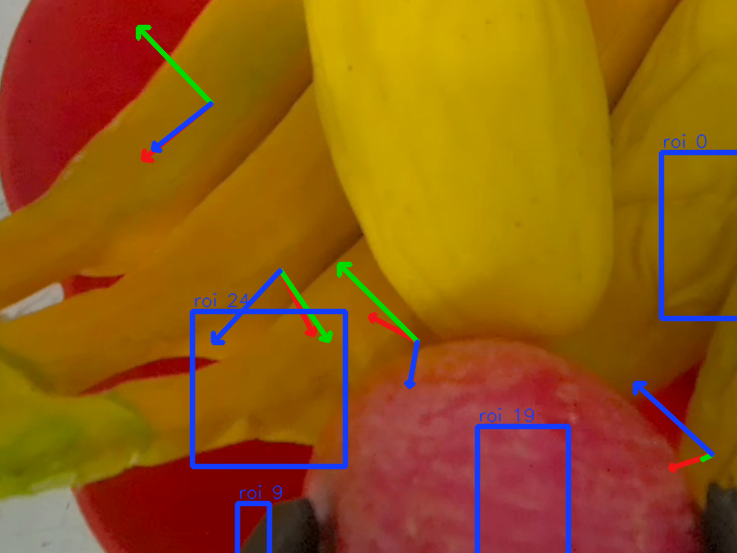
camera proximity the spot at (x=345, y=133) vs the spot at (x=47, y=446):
The spot at (x=47, y=446)
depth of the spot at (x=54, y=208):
0.156 m
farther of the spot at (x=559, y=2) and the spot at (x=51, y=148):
The spot at (x=51, y=148)
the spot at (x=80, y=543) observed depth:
0.241 m
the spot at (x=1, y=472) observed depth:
0.103 m
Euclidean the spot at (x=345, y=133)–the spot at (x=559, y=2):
0.044 m
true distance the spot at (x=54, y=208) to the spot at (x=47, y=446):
0.062 m
